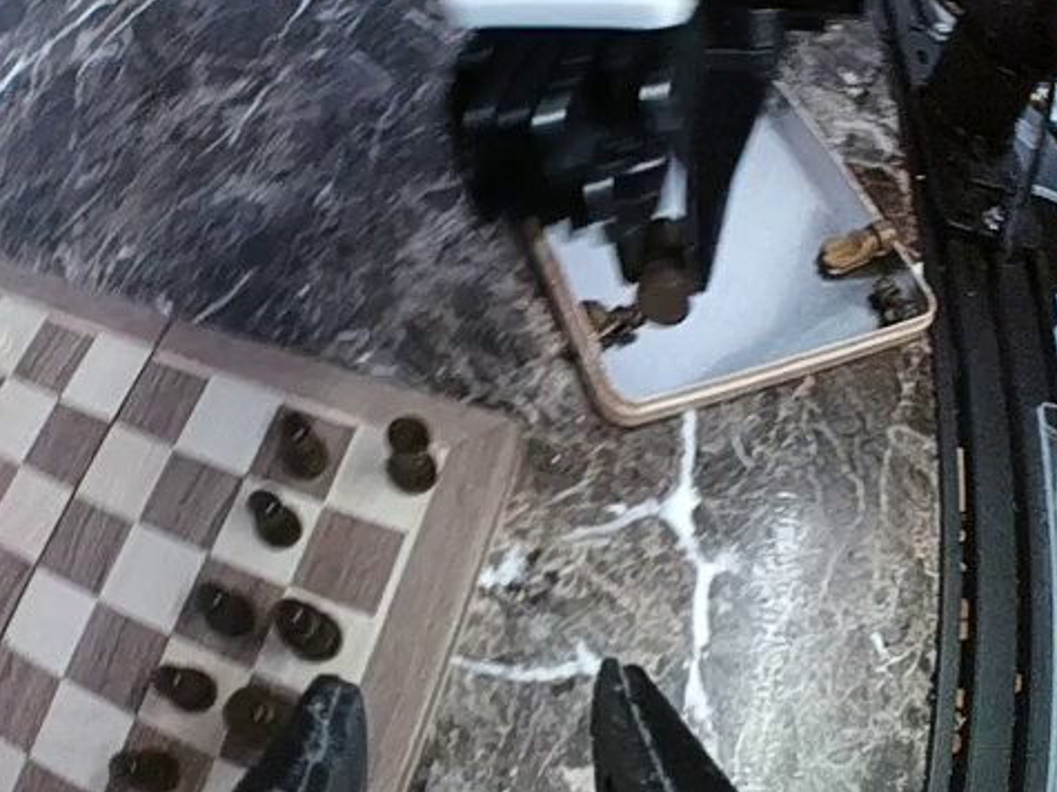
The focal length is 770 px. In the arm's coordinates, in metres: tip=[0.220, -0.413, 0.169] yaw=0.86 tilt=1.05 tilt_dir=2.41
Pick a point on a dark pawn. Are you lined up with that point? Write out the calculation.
Dark pawn: at (185, 686)
Going straight down, the gripper lands at: (468, 752)
Gap right in the image ≈ -0.087 m
Gap up in the image ≈ 0.015 m
Image right, in the arm's axes = (cos(yaw), sin(yaw)) = (cos(0.86), sin(0.86)) = (0.652, 0.758)
Image up, in the arm's axes = (-sin(yaw), cos(yaw)) = (-0.758, 0.652)
Move = gap right × image right + gap up × image up = -0.087 × (0.652, 0.758) + 0.015 × (-0.758, 0.652) = (-0.068, -0.056) m
Goal = tip + move = (0.220, -0.413) + (-0.068, -0.056) = (0.152, -0.469) m
Length of the move = √((-0.068)² + (-0.056)²) = 0.088 m
Lined up (within 0.02 m)? 0.088 ≥ 0.02, so no
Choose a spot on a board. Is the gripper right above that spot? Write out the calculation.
Board: at (76, 508)
Going straight down, the gripper lands at: (468, 752)
Gap right in the image ≈ -0.139 m
Gap up in the image ≈ 0.074 m
Image right, in the arm's axes = (cos(yaw), sin(yaw)) = (cos(0.86), sin(0.86)) = (0.652, 0.758)
Image up, in the arm's axes = (-sin(yaw), cos(yaw)) = (-0.758, 0.652)
Move = gap right × image right + gap up × image up = -0.139 × (0.652, 0.758) + 0.074 × (-0.758, 0.652) = (-0.147, -0.057) m
Goal = tip + move = (0.220, -0.413) + (-0.147, -0.057) = (0.073, -0.470) m
Length of the move = √((-0.147)² + (-0.057)²) = 0.158 m
Lined up (within 0.02 m)? 0.158 ≥ 0.02, so no
